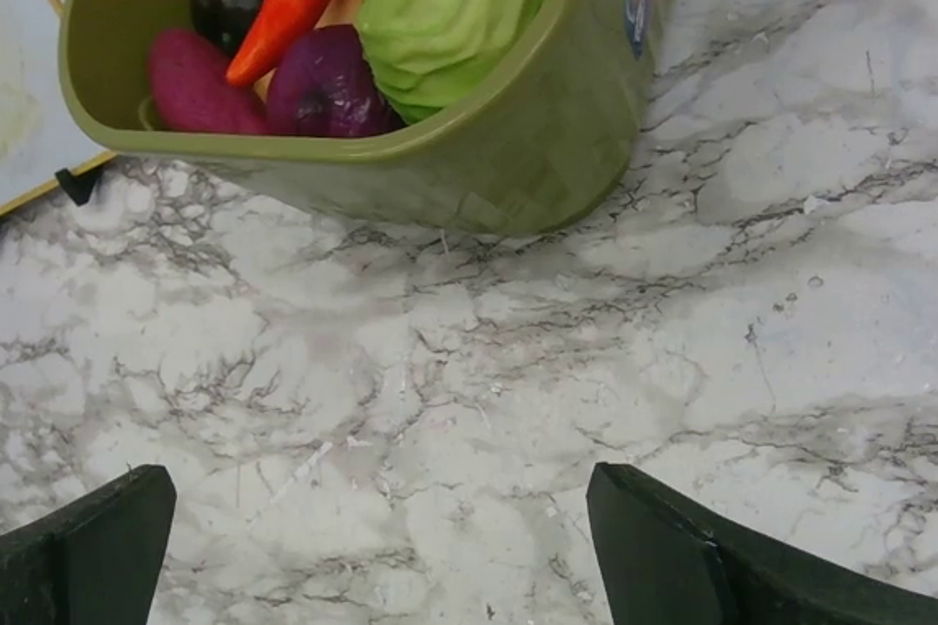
[request] Tool tip moves 0.5 m along its heading. Still short of the carrot seen at column 266, row 41 afterwards?
[reply] no
[request] lateral delta fingertips to the carrot seen at column 266, row 41
[reply] left: 0.058 m
